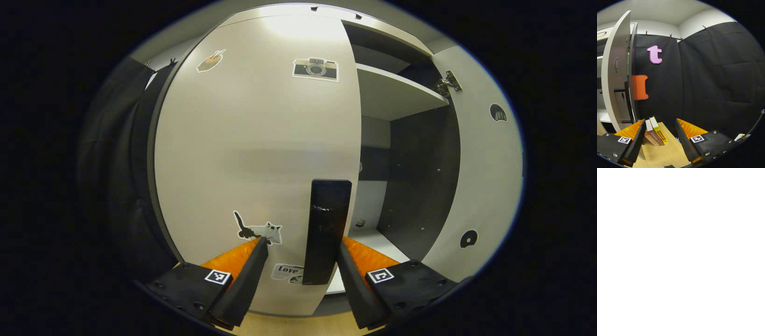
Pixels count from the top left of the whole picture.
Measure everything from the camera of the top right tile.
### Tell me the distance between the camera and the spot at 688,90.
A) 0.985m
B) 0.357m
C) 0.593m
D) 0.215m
A)

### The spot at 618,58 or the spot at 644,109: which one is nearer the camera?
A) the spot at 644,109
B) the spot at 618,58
B)

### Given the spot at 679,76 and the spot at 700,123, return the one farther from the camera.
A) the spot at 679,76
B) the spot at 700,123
A)

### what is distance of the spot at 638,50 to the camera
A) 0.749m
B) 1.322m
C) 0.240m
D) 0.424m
A)

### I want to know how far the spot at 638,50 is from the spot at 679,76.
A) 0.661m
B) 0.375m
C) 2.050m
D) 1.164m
A)

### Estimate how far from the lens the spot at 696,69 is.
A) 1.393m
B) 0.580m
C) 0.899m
C)

